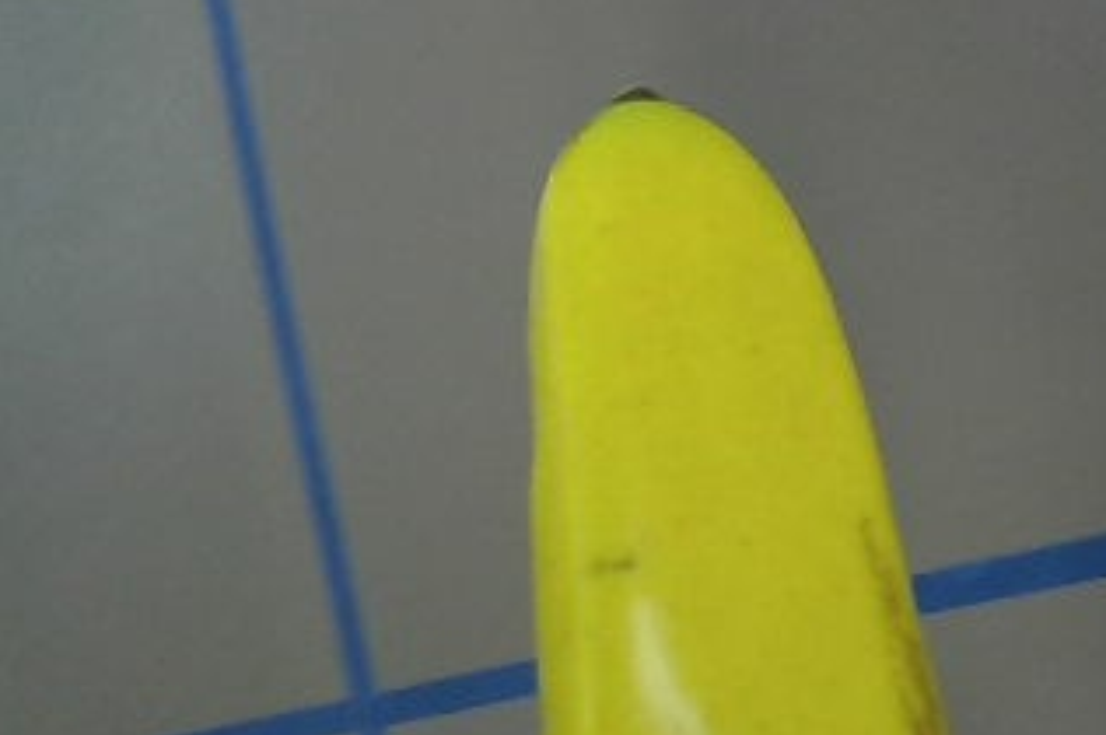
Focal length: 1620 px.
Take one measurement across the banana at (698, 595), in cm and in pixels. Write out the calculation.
True size ≈ 3.1 cm
Edge pixels: (536, 609), (909, 578)
Apparent size = √((909 − 536)² + (609 − 578)²) = 374 px
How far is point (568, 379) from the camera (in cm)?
14.5
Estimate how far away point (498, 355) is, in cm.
46.2
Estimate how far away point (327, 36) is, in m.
0.507
